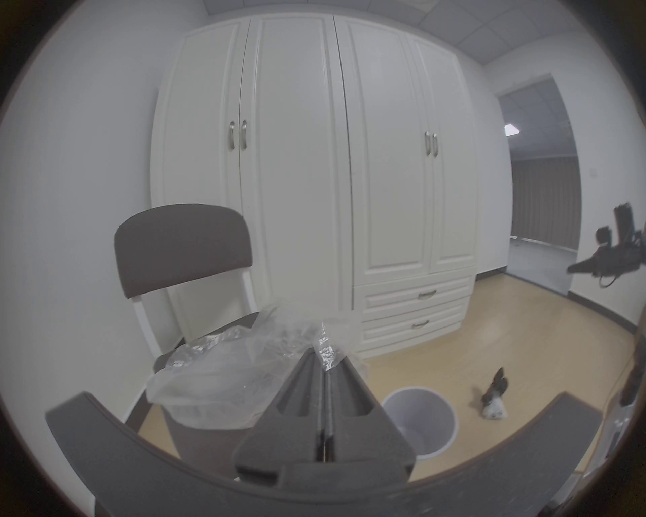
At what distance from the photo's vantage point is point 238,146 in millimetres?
514

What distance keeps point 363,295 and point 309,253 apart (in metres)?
0.294

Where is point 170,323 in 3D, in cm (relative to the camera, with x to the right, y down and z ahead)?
(-88.3, 37.1, 77.1)

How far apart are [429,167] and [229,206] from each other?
835mm

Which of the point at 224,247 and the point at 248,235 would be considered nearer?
the point at 224,247

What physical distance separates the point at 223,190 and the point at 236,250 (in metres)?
0.237

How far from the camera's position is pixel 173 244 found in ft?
1.168

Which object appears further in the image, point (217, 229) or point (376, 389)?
point (376, 389)

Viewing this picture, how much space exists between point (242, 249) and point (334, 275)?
35.8cm

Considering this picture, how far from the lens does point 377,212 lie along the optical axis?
0.654m

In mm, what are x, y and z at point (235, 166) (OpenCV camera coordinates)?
(-307, -325, 531)

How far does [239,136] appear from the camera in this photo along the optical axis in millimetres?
503

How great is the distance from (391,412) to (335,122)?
1019 millimetres

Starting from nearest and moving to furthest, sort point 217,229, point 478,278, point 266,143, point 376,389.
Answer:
point 217,229, point 266,143, point 376,389, point 478,278

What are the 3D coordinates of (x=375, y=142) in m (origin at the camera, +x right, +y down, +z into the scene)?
(0.207, -0.455, 0.585)

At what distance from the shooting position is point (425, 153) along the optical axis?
624mm

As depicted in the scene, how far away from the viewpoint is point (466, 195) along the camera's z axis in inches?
27.78

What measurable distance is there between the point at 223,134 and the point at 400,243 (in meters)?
0.818

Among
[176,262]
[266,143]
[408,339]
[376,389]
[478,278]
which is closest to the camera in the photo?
[176,262]

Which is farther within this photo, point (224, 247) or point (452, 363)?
point (452, 363)

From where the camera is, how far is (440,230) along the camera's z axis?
2.375 feet

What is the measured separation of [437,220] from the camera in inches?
27.94

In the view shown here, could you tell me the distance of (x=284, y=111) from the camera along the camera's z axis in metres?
0.508
